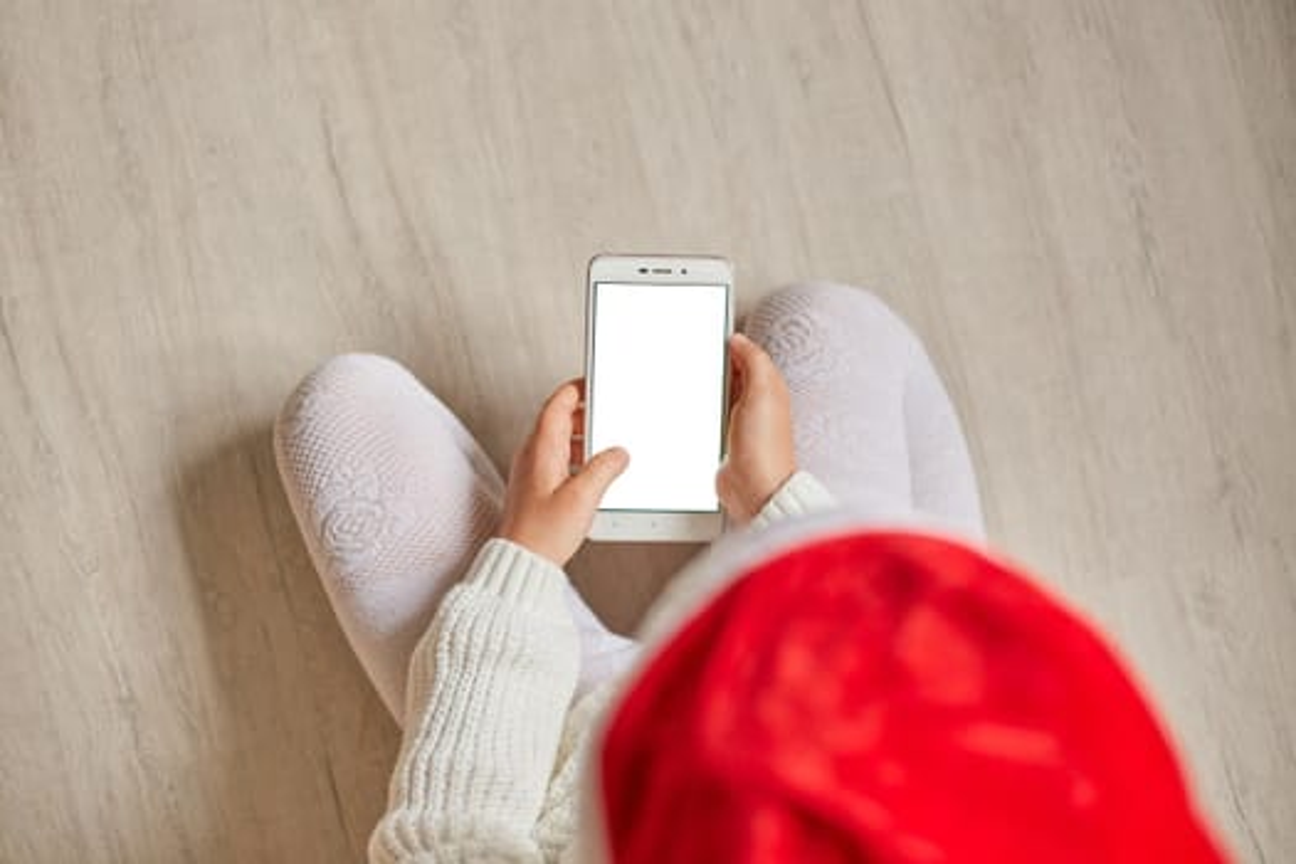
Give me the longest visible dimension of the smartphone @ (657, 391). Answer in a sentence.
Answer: I'd say 14.6 centimetres.
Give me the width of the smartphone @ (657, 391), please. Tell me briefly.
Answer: Around 7.2 centimetres, I'd say.
